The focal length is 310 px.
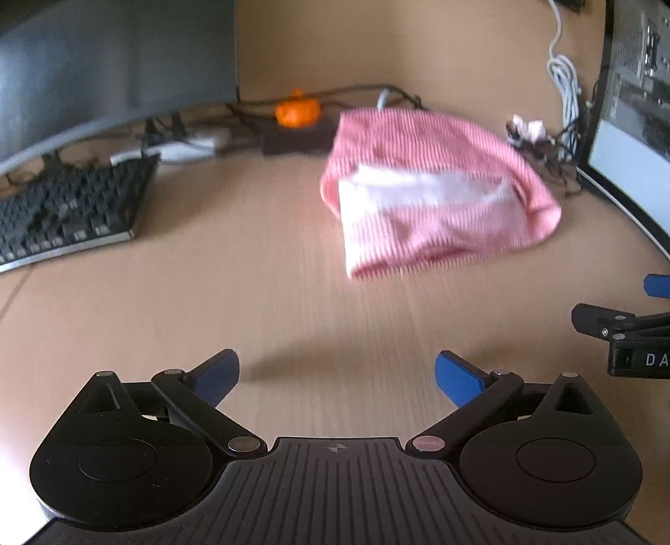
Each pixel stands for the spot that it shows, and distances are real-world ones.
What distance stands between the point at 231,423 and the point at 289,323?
111mm

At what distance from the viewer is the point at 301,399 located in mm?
145

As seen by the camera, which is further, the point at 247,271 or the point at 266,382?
the point at 247,271

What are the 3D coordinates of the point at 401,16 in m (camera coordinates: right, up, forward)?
(0.086, 0.350, 0.303)

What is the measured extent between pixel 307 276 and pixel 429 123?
0.661ft

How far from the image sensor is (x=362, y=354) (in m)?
0.166

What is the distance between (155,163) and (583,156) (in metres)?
0.602

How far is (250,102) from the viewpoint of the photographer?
36.8 centimetres

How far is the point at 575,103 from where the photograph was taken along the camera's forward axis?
1.108 feet

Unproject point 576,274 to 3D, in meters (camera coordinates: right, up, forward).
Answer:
(0.213, 0.004, 0.219)

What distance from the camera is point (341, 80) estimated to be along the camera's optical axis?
370mm

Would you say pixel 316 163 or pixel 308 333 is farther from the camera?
pixel 316 163

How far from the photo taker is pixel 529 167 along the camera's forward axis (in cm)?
25.4

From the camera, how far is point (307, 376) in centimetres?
15.5

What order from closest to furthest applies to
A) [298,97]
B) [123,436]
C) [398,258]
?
[123,436] < [398,258] < [298,97]

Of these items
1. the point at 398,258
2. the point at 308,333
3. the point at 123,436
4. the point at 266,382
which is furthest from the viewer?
the point at 398,258

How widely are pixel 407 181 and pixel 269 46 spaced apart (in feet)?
0.984

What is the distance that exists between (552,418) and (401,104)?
426 mm

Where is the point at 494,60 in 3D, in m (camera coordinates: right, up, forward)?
(0.234, 0.324, 0.337)

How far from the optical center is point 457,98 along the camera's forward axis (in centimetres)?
38.4

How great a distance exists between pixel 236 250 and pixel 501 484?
8.70 inches

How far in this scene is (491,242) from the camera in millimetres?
212

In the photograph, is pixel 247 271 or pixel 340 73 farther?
pixel 340 73
